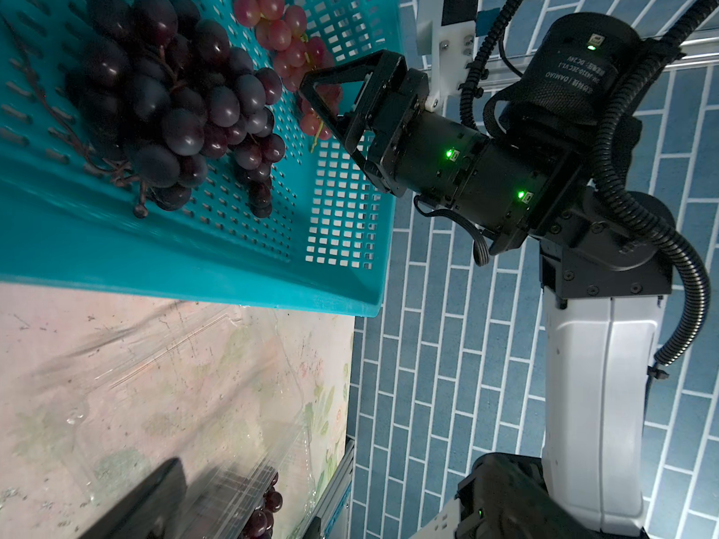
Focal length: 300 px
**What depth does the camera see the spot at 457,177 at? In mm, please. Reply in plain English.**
Approximately 212 millimeters.

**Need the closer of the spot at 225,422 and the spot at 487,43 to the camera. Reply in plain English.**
The spot at 487,43 sits closer.

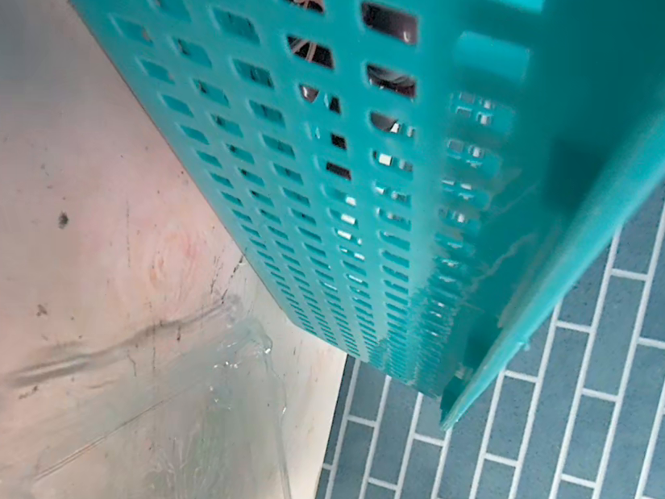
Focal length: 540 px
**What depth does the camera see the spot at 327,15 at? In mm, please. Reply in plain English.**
Approximately 82 millimeters.

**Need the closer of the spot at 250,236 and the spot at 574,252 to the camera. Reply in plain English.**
The spot at 574,252 sits closer.

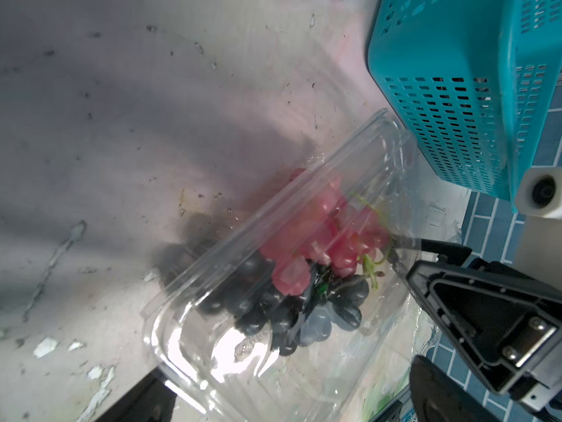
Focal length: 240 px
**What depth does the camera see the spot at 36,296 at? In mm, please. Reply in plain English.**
Approximately 102 millimeters.

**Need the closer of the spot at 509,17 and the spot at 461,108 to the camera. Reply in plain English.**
The spot at 509,17 sits closer.

